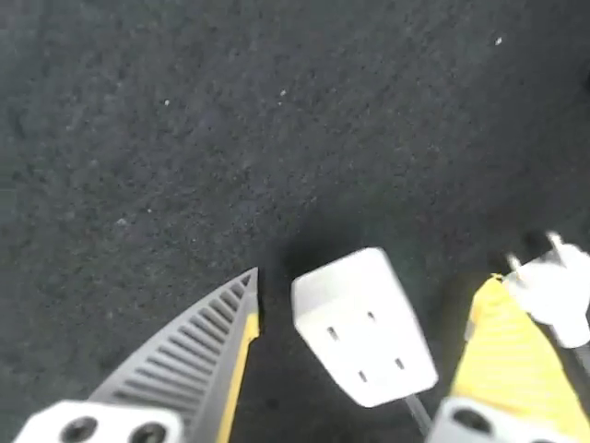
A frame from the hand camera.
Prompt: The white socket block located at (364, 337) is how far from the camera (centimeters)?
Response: 11.7 cm

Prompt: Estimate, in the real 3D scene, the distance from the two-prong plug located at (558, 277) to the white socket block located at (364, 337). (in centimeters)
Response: 5.9 cm

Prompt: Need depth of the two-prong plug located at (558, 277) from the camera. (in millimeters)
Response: 121 mm

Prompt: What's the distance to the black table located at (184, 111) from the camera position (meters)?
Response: 0.109 m

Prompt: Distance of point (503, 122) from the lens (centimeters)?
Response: 11.4 cm

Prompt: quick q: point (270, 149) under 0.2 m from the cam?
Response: Yep

